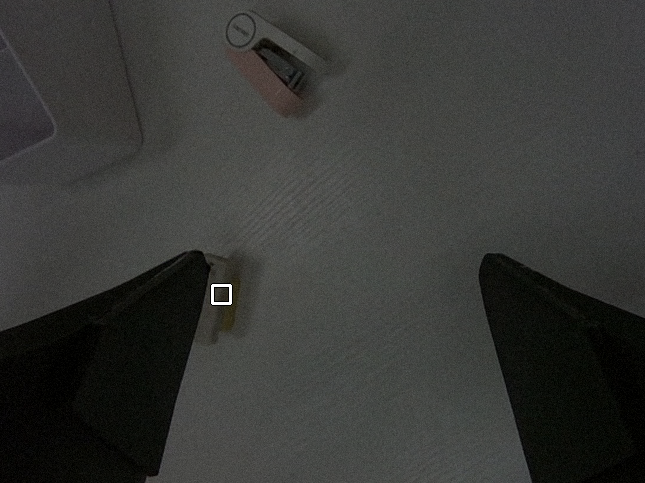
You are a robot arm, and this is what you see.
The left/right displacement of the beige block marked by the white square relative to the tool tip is 0.072 meters to the left.
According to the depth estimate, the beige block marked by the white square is 0.281 meters from the camera.
